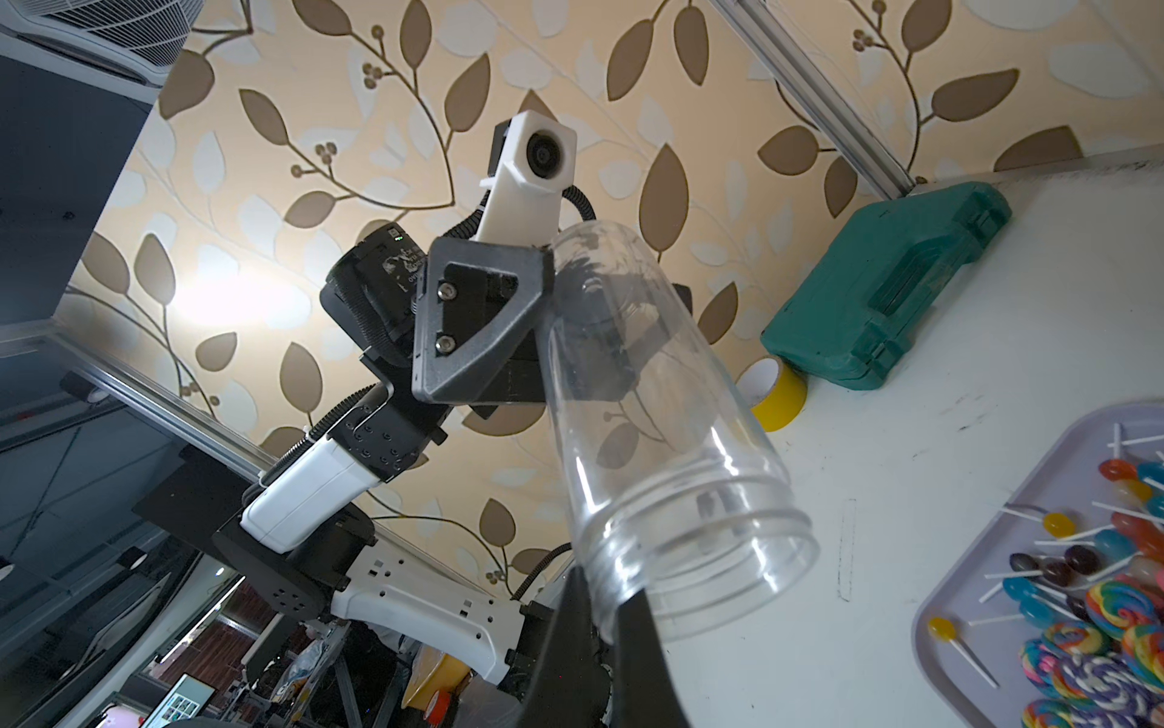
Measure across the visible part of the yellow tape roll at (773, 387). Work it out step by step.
True size ≈ 9.3 cm
Edge pixels: (754, 363), (794, 418)
Size in the image = √((794 - 754)² + (418 - 363)²) = 68 px
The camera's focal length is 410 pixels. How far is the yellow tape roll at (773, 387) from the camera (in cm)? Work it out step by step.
Depth = focal length · true size / size in the image = 410 · 9.3 / 68 = 56.1 cm
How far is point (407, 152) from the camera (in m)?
0.637
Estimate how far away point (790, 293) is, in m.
0.697
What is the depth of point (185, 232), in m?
0.661
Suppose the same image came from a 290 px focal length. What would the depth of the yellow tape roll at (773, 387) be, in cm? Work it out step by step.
Depth = focal length · true size / size in the image = 290 · 9.3 / 68 = 39.7 cm
